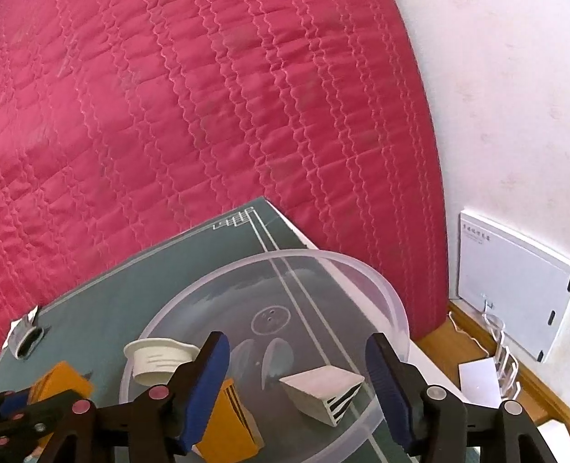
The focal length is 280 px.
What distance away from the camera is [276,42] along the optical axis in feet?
1.640

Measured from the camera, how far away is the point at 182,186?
551 millimetres

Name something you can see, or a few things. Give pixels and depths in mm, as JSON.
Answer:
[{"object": "cup", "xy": [158, 358], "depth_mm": 173}, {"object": "white wedge", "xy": [322, 393], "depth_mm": 126}, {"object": "red quilt", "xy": [158, 115], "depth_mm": 489}, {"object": "bowl", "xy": [386, 301], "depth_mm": 177}, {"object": "white box", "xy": [518, 283], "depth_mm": 534}, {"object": "orange wedge", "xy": [229, 434], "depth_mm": 111}]

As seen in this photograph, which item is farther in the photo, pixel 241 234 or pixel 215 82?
pixel 215 82

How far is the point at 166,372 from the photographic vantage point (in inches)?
6.55

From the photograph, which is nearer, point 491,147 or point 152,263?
point 152,263

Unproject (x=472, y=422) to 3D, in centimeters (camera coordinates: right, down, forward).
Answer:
(5.5, 5.5, 5.4)

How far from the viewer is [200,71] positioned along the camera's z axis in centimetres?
48.5

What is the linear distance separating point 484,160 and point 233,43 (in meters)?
0.636

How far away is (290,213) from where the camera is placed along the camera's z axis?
619mm

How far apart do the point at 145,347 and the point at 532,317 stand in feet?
2.713

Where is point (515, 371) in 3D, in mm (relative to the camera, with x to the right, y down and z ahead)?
(680, 388, 536)

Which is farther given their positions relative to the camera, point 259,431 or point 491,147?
point 491,147

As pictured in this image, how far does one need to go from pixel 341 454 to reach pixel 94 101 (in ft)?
2.164

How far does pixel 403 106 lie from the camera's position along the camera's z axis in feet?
2.017

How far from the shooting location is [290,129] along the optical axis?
1.874ft

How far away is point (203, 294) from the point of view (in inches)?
10.64

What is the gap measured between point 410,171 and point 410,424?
71.3cm
